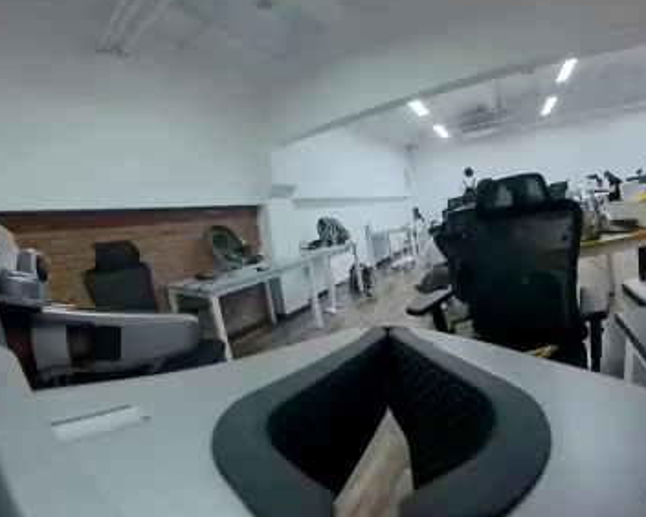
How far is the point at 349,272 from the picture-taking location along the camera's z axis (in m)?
4.425

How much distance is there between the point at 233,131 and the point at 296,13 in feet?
4.891

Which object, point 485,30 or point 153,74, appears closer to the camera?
point 485,30

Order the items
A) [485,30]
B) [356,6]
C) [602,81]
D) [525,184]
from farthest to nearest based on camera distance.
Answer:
[602,81]
[356,6]
[485,30]
[525,184]

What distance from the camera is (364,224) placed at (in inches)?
211.95

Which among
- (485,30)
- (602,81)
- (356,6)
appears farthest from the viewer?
(602,81)

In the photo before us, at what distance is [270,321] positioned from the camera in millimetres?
3526

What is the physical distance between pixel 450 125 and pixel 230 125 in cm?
466.4

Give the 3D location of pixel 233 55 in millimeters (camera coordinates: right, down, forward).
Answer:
(-1198, -2325, 2785)

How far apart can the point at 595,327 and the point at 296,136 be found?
3210 mm

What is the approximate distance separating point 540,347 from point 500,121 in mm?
5533

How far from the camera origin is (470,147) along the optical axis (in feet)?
16.502

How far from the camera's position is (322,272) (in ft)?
13.740

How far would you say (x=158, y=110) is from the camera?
91.88 inches

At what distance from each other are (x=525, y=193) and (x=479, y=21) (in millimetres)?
1997

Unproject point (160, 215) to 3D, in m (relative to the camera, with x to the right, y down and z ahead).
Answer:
(-1.536, -0.341, 2.532)

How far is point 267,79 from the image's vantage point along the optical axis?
10.262 feet

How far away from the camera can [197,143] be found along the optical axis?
8.812 feet

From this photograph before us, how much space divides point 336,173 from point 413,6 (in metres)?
2.909

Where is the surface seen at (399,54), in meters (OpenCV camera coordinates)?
(0.657, -1.937, 2.098)

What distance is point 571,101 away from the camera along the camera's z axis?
3447 millimetres

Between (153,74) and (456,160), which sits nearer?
(153,74)
